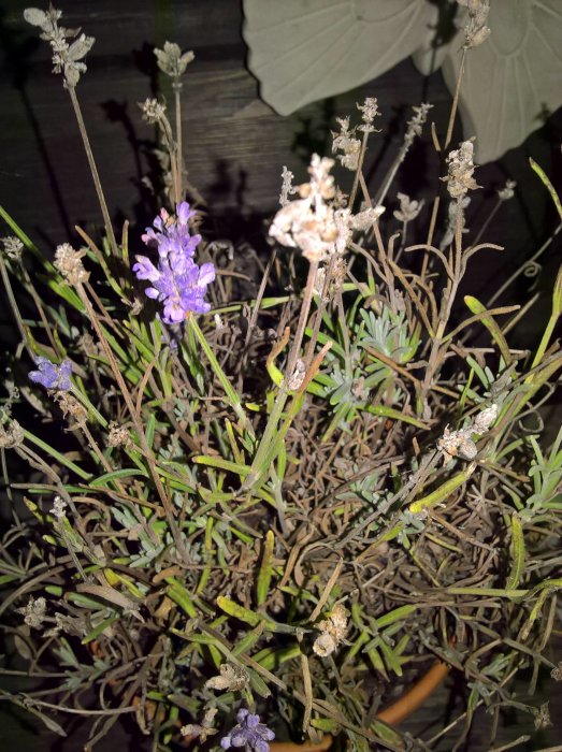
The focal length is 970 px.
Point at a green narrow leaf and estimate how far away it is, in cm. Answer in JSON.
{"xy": [265, 568], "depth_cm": 35.3}
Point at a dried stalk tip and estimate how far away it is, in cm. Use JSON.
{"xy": [60, 43], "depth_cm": 30.4}
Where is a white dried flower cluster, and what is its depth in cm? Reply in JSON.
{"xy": [319, 216], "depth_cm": 24.3}
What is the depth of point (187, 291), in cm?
29.7
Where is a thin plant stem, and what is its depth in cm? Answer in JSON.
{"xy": [135, 423], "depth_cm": 33.2}
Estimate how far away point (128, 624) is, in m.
0.397
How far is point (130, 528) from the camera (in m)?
0.372
